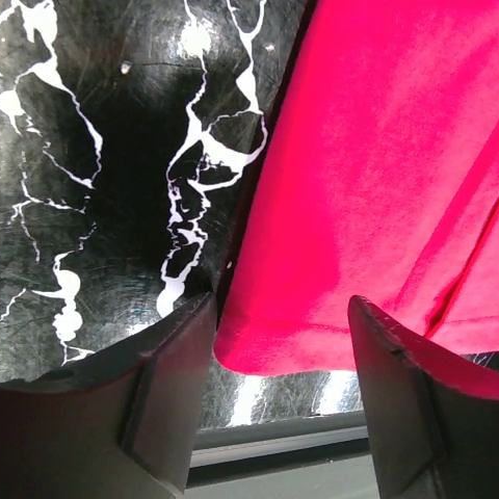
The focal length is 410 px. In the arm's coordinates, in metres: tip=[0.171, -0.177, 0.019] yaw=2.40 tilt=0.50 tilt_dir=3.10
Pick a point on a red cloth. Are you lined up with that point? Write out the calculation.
Red cloth: pixel (437, 184)
Going straight down, the gripper lands at: (276, 300)
Error right in the image ≈ 0.069 m
Error up in the image ≈ 0.035 m
Image right, in the arm's axes = (cos(yaw), sin(yaw)) = (cos(2.40), sin(2.40)) = (-0.737, 0.675)
Image up, in the arm's axes = (-sin(yaw), cos(yaw)) = (-0.675, -0.737)
Move = error right · image right + error up · image up = 0.069 · (-0.737, 0.675) + 0.035 · (-0.675, -0.737) = (-0.074, 0.021) m
Goal = tip + move = (0.171, -0.177) + (-0.074, 0.021) = (0.097, -0.156) m
Distance to move = √((-0.074)² + 0.021²) = 0.077 m
Lined up (within 0.02 m)? 0.077 ≥ 0.02, so no
